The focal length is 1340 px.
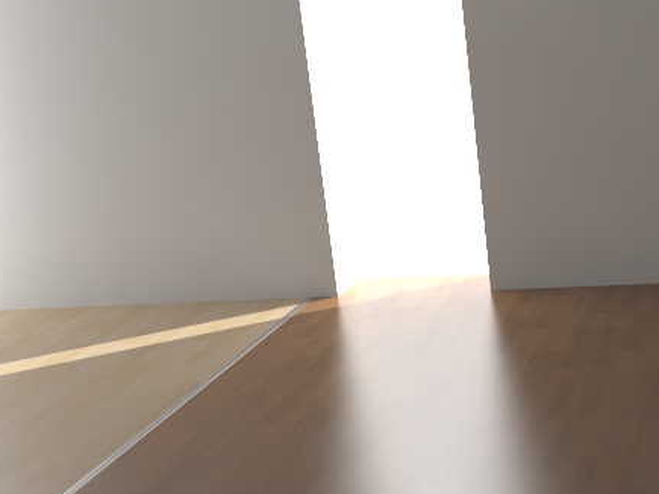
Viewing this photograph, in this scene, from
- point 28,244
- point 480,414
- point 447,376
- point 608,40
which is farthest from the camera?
point 28,244

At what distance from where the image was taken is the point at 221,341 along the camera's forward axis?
18.2 ft

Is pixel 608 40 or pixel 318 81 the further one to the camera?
pixel 318 81

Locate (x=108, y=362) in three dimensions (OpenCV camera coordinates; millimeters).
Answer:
(-866, 460, 5464)

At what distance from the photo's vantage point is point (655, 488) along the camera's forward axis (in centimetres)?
353

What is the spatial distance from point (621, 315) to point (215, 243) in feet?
6.40

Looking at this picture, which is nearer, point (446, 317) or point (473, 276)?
point (446, 317)

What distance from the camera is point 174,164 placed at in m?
6.14

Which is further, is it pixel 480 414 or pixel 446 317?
pixel 446 317

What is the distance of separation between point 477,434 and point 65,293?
2.92 m

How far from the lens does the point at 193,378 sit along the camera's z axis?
5.11m

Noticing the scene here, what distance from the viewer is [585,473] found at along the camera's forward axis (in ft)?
12.1

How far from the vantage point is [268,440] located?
14.2 ft

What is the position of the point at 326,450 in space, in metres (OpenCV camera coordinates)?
(-0.01, 0.63, 4.16)

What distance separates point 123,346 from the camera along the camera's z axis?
5.68 m

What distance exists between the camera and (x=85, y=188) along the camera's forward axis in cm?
632

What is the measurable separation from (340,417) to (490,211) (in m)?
1.60

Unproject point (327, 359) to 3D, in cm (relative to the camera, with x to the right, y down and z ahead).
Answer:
(0, 43, 510)

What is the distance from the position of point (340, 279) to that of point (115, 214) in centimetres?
108

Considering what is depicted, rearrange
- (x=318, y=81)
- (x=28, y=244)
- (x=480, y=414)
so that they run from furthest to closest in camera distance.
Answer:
(x=28, y=244) → (x=318, y=81) → (x=480, y=414)

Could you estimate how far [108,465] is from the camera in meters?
4.30

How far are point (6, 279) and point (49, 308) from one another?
0.80 ft

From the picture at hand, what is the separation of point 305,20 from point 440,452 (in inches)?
96.2
